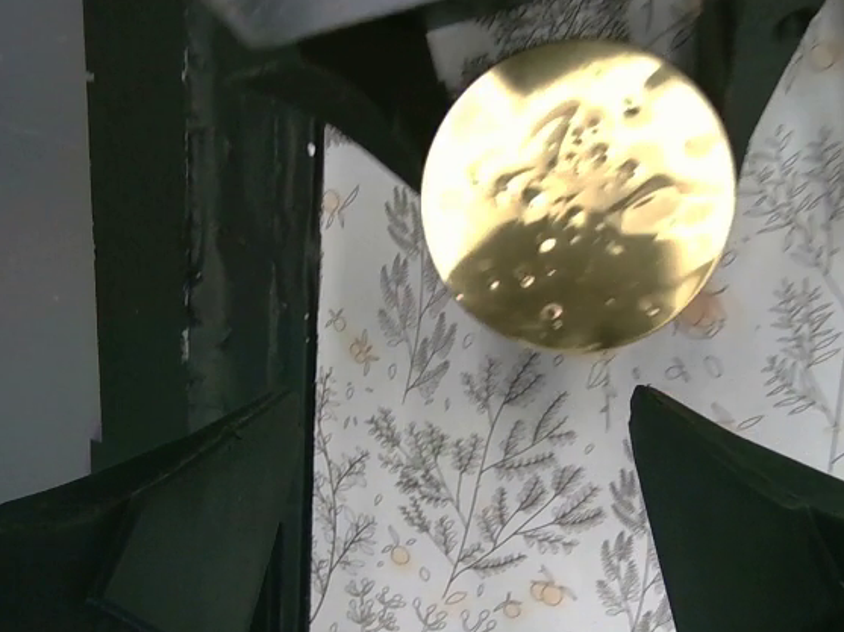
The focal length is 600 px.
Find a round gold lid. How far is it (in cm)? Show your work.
Pixel: (579, 178)
Edges: (422, 196), (734, 196)
Apparent span = 734 − 422 = 312 px
Actual span ≈ 8.1 cm
Depth = focal length × actual span ÷ apparent span = 600 × 8.1 ÷ 312 = 15.6 cm
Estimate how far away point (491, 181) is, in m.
0.159
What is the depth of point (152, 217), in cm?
27.5
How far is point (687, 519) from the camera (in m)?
0.110
